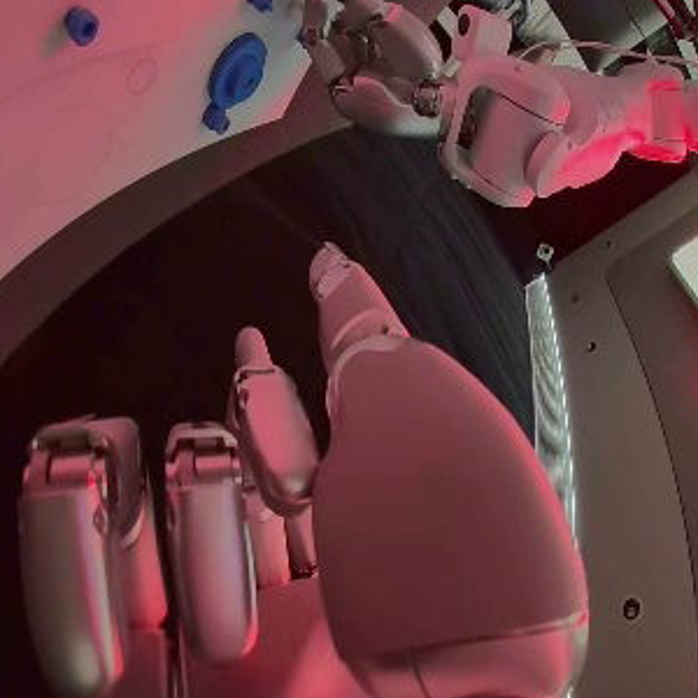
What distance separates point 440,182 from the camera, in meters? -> 2.07 metres
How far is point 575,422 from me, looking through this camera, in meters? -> 1.42 metres
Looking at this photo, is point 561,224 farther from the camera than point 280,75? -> yes
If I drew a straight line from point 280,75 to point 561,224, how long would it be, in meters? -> 2.90 metres
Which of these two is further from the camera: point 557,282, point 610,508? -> point 557,282
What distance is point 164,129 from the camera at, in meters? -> 0.21 metres
